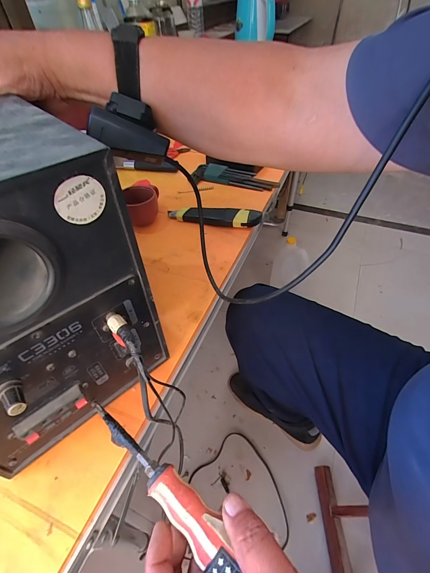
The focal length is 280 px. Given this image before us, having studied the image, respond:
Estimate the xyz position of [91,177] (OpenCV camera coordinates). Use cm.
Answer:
(-6.7, -5.9, 15.3)

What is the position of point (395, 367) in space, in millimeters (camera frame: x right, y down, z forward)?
(243, 109, 379)

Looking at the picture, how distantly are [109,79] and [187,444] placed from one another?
0.766m

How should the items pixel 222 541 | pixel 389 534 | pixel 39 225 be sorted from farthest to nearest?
pixel 389 534, pixel 222 541, pixel 39 225

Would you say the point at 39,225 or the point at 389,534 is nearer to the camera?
the point at 39,225

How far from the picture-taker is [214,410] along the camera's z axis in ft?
2.578

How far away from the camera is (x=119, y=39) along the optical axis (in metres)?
0.232

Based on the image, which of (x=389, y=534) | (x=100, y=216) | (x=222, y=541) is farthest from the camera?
(x=389, y=534)

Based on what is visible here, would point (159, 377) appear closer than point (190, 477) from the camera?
Yes

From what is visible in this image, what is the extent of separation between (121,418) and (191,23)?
5.140 ft

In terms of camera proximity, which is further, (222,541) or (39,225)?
(222,541)

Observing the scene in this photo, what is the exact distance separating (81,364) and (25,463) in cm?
10.4

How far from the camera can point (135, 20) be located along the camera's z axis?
2.316 feet

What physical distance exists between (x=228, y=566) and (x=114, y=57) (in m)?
0.388

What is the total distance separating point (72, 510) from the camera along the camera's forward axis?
22.3 cm

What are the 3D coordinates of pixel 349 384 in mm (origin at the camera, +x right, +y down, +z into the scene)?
(178, 130, 373)

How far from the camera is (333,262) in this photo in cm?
112.5

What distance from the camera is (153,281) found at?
39.1 cm

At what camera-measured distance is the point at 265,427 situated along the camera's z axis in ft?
2.412

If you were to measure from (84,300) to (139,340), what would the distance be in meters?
0.077

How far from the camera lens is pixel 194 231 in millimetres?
472

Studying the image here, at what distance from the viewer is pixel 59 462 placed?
24.5cm

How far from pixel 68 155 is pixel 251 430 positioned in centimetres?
76.6
